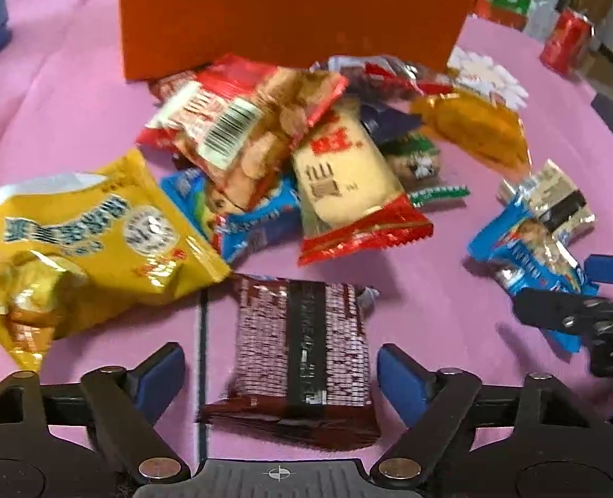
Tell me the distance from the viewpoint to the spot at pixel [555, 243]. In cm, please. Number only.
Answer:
21.2
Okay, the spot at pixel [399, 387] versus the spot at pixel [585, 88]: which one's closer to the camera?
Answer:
spot at pixel [399, 387]
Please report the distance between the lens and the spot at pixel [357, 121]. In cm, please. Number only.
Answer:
19.7
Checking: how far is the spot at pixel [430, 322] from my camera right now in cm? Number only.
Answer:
19.5
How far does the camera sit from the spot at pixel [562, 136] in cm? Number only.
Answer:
37.4
